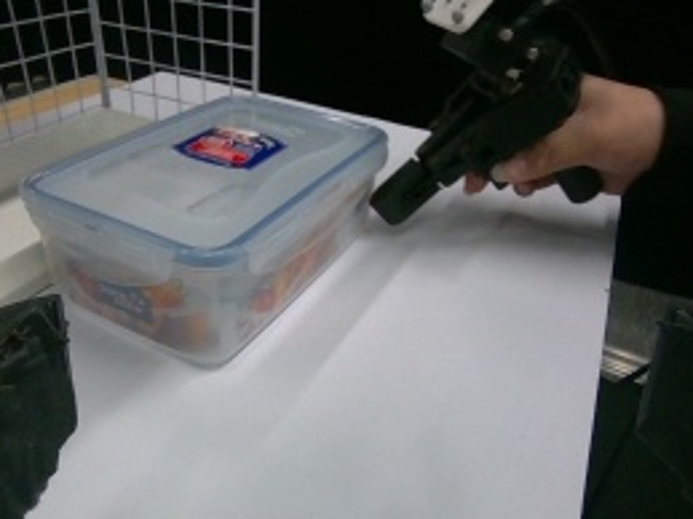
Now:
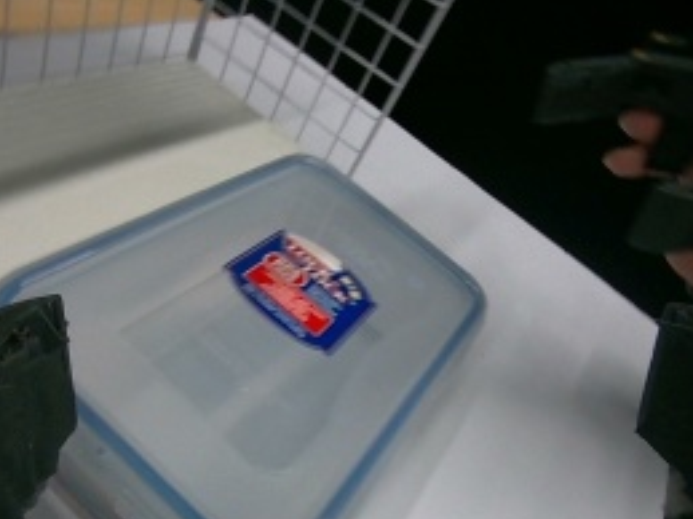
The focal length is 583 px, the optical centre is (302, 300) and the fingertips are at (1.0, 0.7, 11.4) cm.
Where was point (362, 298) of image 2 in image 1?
[275, 144]
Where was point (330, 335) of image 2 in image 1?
[251, 162]
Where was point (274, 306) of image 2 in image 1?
[208, 156]
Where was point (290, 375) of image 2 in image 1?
[223, 182]
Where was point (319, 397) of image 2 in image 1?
[246, 187]
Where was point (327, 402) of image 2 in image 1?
[253, 188]
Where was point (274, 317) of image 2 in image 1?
[209, 160]
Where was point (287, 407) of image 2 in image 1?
[223, 194]
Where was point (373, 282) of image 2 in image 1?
[285, 137]
